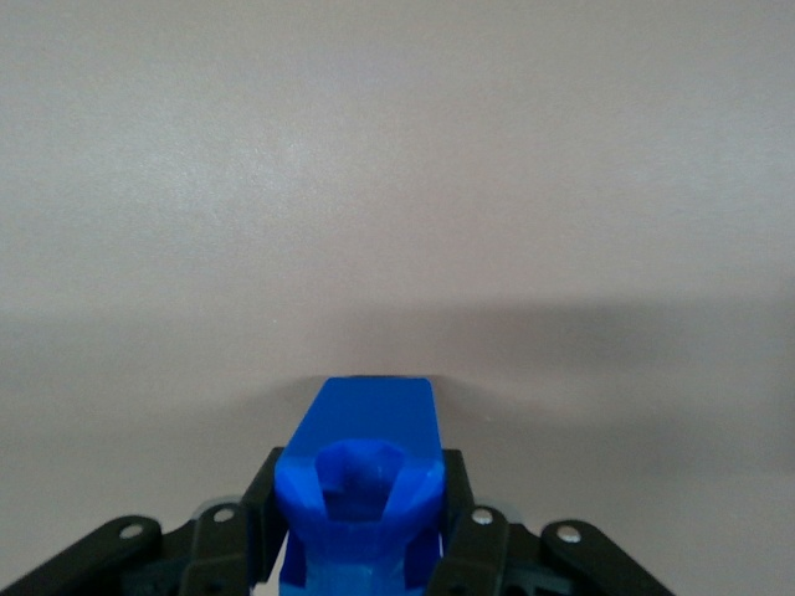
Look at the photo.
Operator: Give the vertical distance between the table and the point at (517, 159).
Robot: 0.0 cm.
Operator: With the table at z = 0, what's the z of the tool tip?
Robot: 6.7 cm.
